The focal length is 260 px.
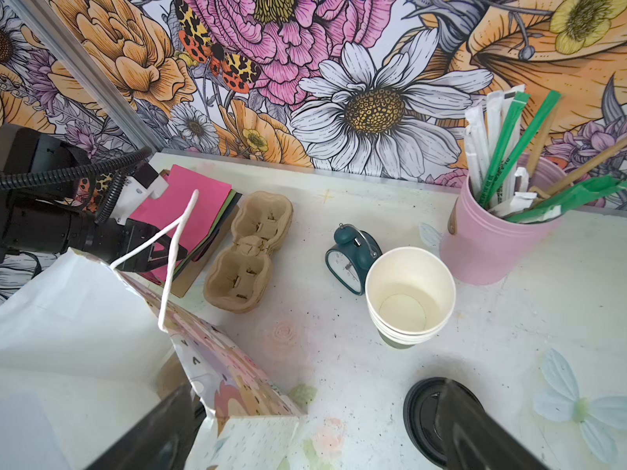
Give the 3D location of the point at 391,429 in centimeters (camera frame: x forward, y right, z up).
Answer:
(33.5, 10.4, -24.1)

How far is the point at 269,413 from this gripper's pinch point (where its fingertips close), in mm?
170

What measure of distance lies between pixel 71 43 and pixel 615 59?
2.950 ft

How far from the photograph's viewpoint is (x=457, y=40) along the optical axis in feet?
1.120

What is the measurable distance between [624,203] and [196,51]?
0.764 m

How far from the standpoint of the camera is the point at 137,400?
1.091ft

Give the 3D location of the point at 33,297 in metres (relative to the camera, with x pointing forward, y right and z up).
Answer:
(0.227, -0.243, -0.051)

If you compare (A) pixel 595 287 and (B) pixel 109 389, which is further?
(A) pixel 595 287

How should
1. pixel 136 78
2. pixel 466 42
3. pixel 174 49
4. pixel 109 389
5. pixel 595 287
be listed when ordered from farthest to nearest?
1. pixel 136 78
2. pixel 174 49
3. pixel 595 287
4. pixel 466 42
5. pixel 109 389

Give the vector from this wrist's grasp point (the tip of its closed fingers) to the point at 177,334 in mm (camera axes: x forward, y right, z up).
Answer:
(93, -96, -11)

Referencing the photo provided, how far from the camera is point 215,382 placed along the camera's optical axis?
0.175 meters

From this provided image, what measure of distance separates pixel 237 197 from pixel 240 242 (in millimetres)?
85

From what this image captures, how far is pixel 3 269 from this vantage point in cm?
53.6

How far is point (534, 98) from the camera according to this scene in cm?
35.7

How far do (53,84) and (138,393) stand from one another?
626 mm

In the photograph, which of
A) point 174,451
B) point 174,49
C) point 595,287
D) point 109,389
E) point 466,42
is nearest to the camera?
point 174,451

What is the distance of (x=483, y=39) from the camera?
1.086 feet

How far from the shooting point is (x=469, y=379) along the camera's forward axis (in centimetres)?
34.5

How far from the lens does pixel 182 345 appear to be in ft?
0.579

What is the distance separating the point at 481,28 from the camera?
12.71 inches

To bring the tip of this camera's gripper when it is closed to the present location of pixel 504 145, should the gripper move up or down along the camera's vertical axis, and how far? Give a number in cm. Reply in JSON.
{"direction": "up", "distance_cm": 14.8}

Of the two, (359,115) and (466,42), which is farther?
(359,115)

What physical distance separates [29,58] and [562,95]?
90.5 centimetres

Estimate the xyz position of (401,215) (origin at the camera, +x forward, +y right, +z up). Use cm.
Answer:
(49.3, 16.4, 3.2)

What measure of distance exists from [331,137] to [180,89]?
0.345 m

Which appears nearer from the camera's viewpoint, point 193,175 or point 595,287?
point 595,287

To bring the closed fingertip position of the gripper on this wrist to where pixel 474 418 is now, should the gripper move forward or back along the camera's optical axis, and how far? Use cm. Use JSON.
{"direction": "back", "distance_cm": 2.0}
